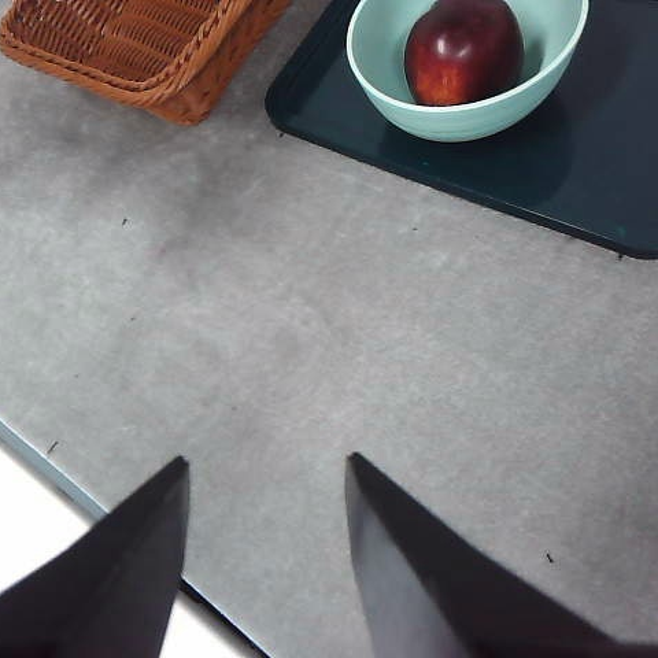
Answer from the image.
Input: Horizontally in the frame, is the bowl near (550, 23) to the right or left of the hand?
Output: right
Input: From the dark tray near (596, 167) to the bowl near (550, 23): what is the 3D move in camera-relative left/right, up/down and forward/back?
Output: left: 0.9 inches, up: 3.1 inches, forward: 0.2 inches
